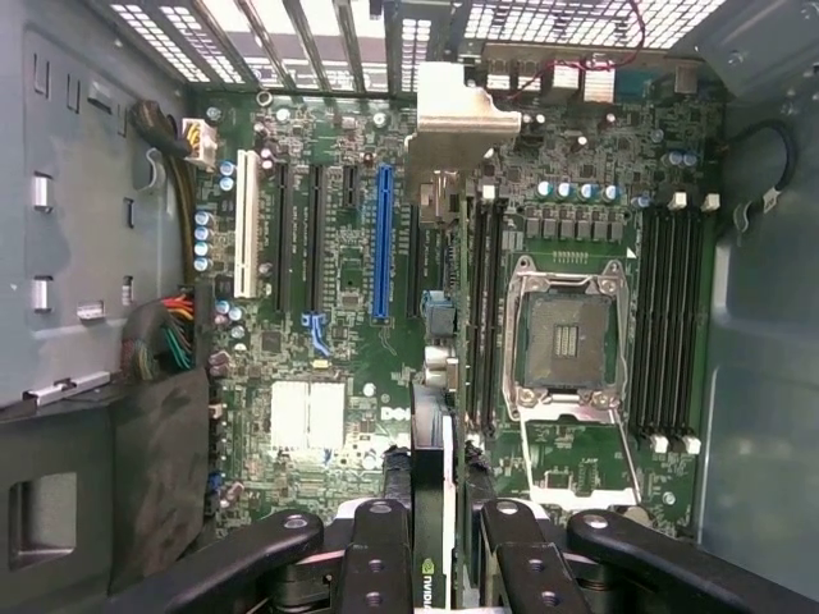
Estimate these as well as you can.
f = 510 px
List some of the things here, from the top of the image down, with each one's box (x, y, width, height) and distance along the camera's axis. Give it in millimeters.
1. green computer motherboard: [198, 78, 525, 455], 298 mm
2. colorful wire bundle: [163, 295, 30, 75], 277 mm
3. colorful wire bundle: [122, 339, 35, 41], 240 mm

